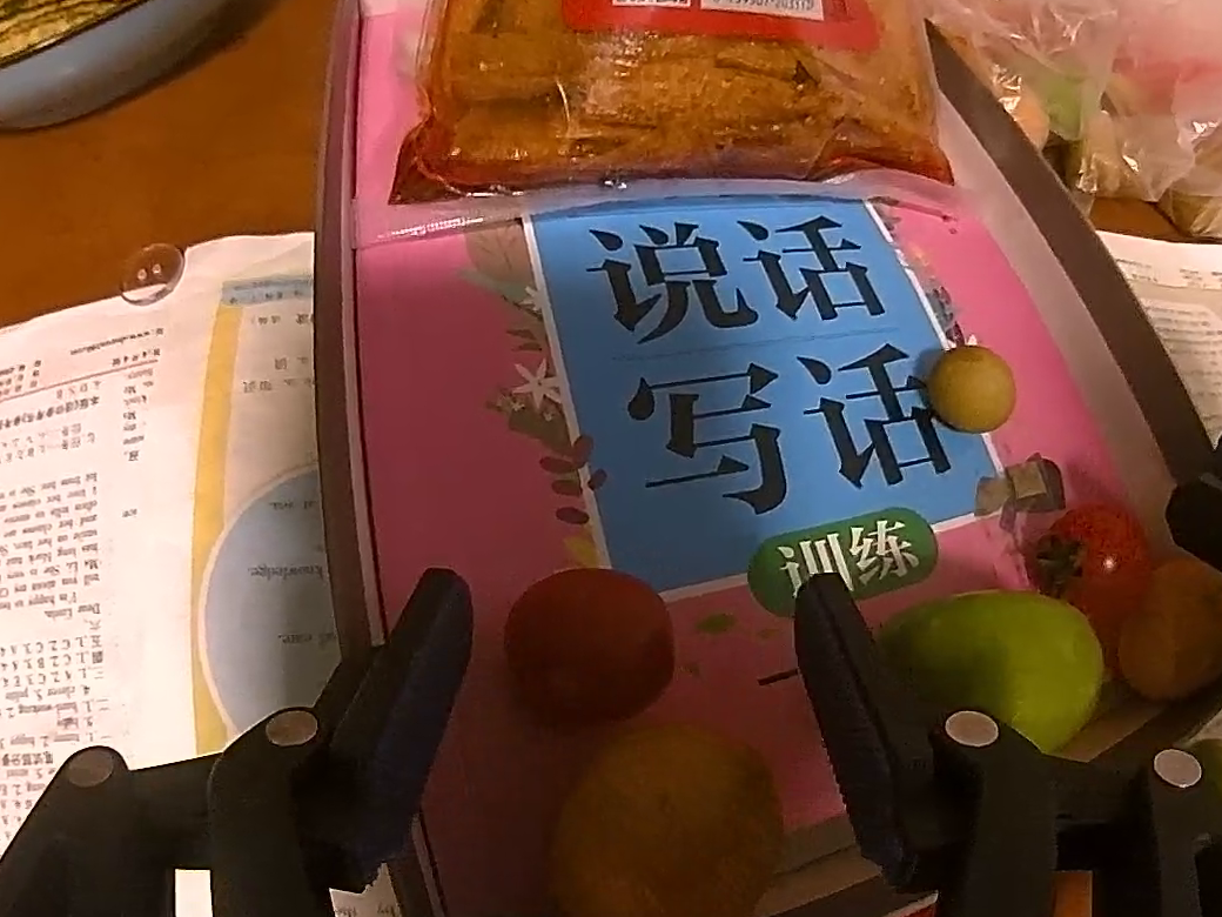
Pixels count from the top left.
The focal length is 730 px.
The red tomato @ x=1095, y=557 stays put; if you carried the dark red round fruit @ x=585, y=636 there, would you move it right or left across the image?
=> Right
Answer right or left: where is the dark red round fruit @ x=585, y=636 relative to the green fruit @ x=1022, y=658 in the photo?
=> Left
Hey, can you tell me if the dark red round fruit @ x=585, y=636 is wider than 7 centimetres?
=> No
